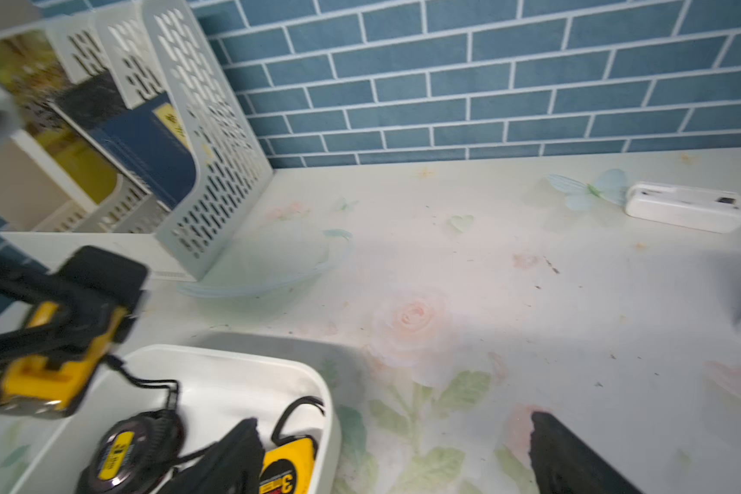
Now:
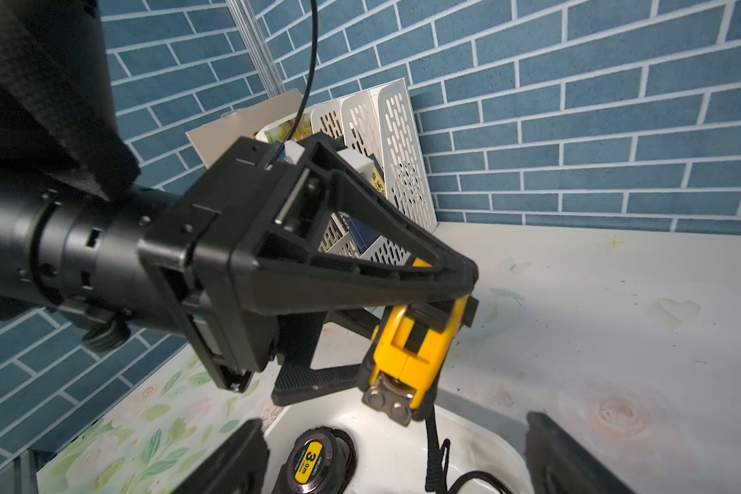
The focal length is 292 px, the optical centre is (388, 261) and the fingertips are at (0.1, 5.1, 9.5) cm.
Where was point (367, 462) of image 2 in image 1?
[197, 428]
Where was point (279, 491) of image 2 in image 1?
out of view
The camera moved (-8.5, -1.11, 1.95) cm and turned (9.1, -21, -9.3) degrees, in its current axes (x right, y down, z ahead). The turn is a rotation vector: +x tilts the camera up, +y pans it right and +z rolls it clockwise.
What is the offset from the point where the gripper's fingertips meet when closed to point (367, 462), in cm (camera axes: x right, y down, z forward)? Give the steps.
In image 1: (197, 428)
Lens distortion: small
Corrected for the turn = (197, 428) rotated by (-9.1, 21, 9.3) degrees = (290, 437)
Shift in x = 290 - 367 = -77 px
Pixels from centre = 290 - 388 = -98 px
Depth = (focal length * move right - pixels from centre * move ahead) / shift = (292 * (-8.5) - (-98) * 1.95) / (-77) = (-2482 - (-191.1)) / (-77) = -2290.9 / (-77) = 29.8 cm
Right of the camera ≈ -2.1 cm
Down from the camera ≈ 19.2 cm
From the fingertips = (right, down, depth) - fingertips = (-2.1, 19.2, 29.8) - (0.1, 5.1, 9.5) = (-2.2, 14.1, 20.3) cm
If I closed now, would that point be between the fingertips? no
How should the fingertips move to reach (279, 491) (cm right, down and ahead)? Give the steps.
In image 1: out of view, so can't triangulate
Depth by eye ≈ 27.8 cm
Right of the camera ≈ -10.5 cm
Down from the camera ≈ 20.5 cm
From the fingertips = (right, down, depth) - fingertips = (-10.5, 20.5, 27.8) - (0.1, 5.1, 9.5) = (-10.6, 15.4, 18.3) cm
If I closed now, would that point be between the fingertips? no
